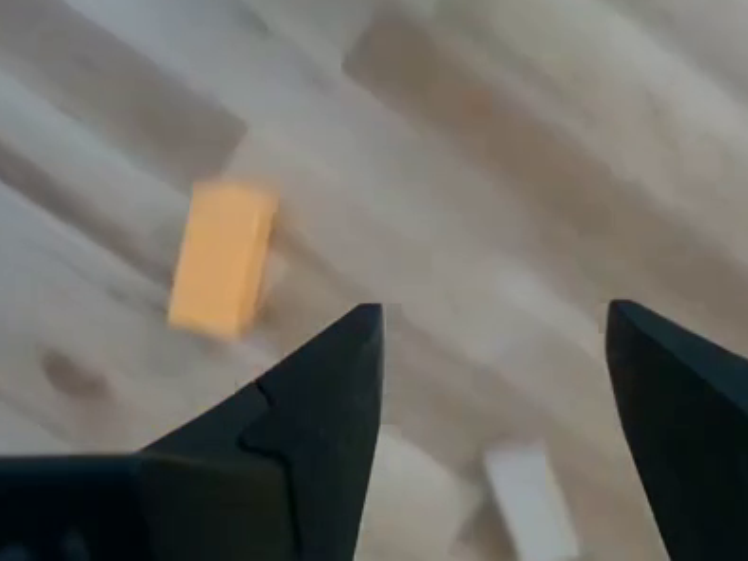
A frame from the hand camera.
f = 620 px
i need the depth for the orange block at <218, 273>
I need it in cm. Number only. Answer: 26.3
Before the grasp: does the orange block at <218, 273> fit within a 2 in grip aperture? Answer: yes
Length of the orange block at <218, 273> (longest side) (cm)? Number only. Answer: 6.6
